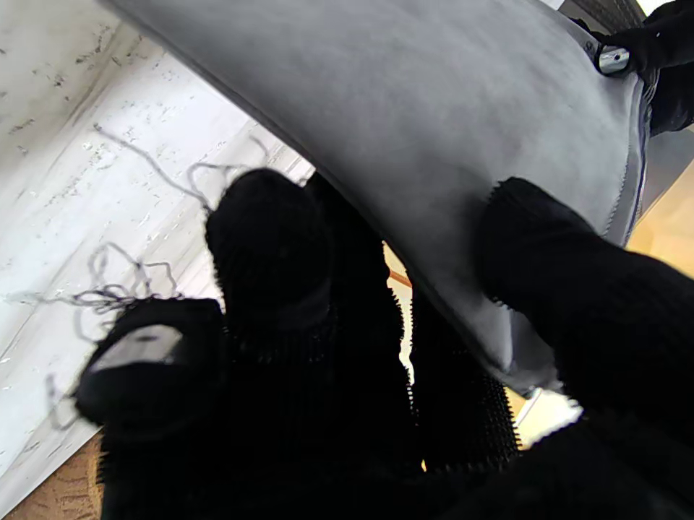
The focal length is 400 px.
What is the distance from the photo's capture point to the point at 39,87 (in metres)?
0.141

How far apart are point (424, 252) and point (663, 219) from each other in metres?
0.831

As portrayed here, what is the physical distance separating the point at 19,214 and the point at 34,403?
22.0 cm

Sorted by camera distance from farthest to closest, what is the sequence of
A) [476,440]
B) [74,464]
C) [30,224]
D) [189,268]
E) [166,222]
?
[74,464], [189,268], [166,222], [30,224], [476,440]

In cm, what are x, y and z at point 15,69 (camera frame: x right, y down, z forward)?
(-10.6, -6.1, 13.1)

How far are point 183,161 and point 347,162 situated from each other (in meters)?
0.173

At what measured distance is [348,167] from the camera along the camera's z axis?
0.301ft

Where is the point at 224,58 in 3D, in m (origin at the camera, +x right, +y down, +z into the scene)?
(-0.027, -0.044, 0.088)

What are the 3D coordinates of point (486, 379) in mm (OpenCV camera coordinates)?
(34, 29, 94)

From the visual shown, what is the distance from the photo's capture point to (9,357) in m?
0.245

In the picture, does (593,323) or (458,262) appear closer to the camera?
(593,323)

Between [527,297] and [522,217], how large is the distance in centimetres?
1.8

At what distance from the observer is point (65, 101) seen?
0.498 feet

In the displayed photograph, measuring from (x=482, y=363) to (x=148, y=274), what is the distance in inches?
10.93

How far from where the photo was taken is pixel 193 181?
25.6 centimetres

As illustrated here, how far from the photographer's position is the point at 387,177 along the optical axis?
0.309 ft

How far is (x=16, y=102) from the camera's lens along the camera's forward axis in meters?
0.139

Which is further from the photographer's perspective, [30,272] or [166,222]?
[166,222]

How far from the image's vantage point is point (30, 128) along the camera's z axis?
0.150 metres

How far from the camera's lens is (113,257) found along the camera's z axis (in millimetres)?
251

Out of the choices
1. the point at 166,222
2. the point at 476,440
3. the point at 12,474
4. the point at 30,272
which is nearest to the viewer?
the point at 476,440

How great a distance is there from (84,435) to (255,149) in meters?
0.421
